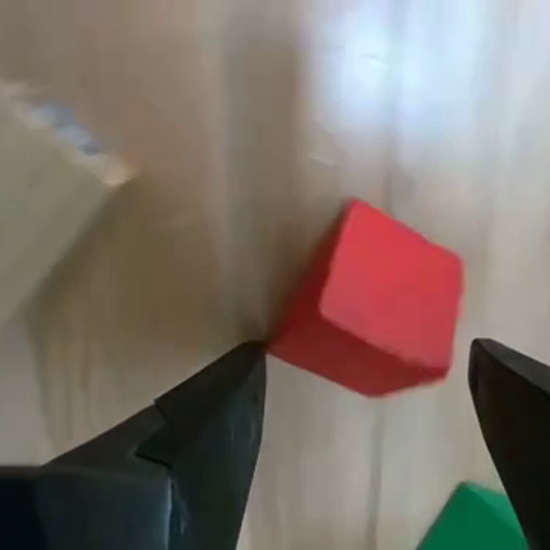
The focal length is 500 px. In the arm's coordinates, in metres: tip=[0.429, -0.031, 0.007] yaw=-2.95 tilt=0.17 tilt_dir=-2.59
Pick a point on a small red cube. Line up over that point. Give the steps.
Small red cube: at (370, 321)
Spot straight below the gripper: (375, 361)
Offset right in the picture ≈ -0.005 m
Offset up in the picture ≈ 0.015 m
Picture right, in the arm's axes = (cos(yaw), sin(yaw)) = (cos(-2.95), sin(-2.95)) = (-0.982, -0.190)
Picture up, in the arm's axes = (-sin(yaw), cos(yaw)) = (0.190, -0.982)
Move = offset right × picture right + offset up × picture up = -0.005 × (-0.982, -0.190) + 0.015 × (0.190, -0.982) = (0.008, -0.014) m
New position = tip + move = (0.429, -0.031) + (0.008, -0.014) = (0.437, -0.045) m
Length of the move = √(0.008² + (-0.014)²) = 0.016 m
Already lined up (within 0.02 m)? 0.016 < 0.02, so yes
